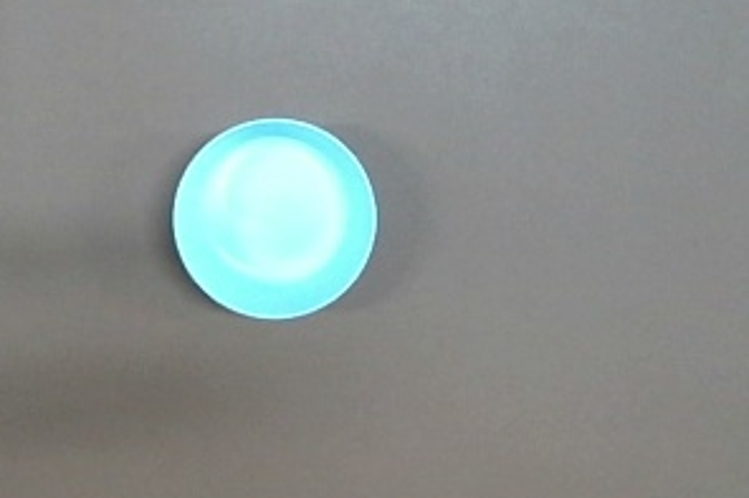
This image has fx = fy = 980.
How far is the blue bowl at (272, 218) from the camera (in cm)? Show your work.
Physical span ≈ 12.3 cm
Edge pixels: (170, 219), (378, 219)
Apparent span = 378 - 170 = 208 px
Depth = focal length * physical span / apparent span = 980 * 12.3 / 208 = 58.0 cm
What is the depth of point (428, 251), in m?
0.62
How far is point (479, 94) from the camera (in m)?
0.60
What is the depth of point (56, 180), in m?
0.61
